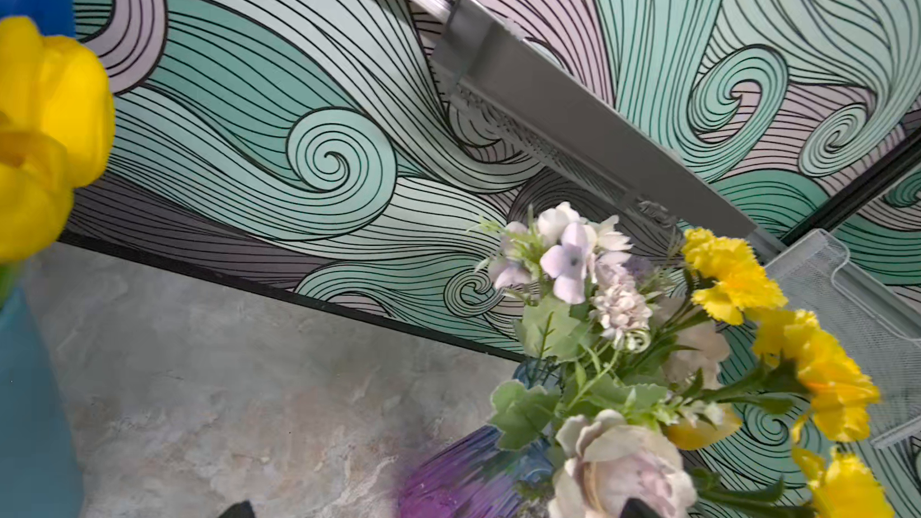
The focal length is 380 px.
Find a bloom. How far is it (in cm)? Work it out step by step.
Pixel: (624, 463)
Endpoints: (549, 512), (681, 462)
Apparent span = sqrt((681 - 549)**2 + (512 - 462)**2) = 141 px
Physical span ~ 6.3 cm
Distance from the camera = focal length * physical span / apparent span = 380 * 6.3 / 141 = 17.0 cm
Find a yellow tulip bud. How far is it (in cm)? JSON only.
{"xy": [38, 78], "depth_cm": 11.4}
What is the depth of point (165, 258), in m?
0.493
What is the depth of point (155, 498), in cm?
31.8
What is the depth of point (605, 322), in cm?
25.4
